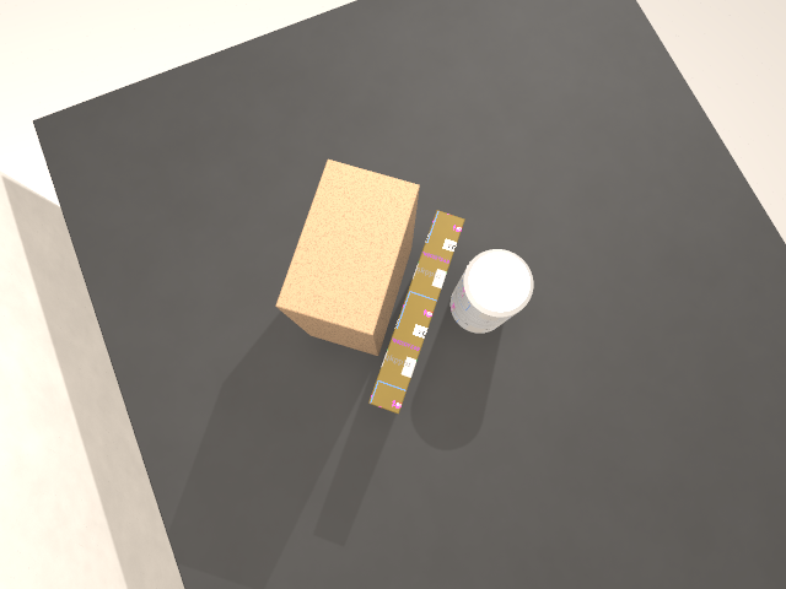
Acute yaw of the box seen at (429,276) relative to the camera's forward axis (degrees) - 19 degrees
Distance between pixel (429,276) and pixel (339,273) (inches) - 4.3 in
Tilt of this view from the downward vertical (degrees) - 12 degrees
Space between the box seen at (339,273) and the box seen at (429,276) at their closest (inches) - 0.5 in
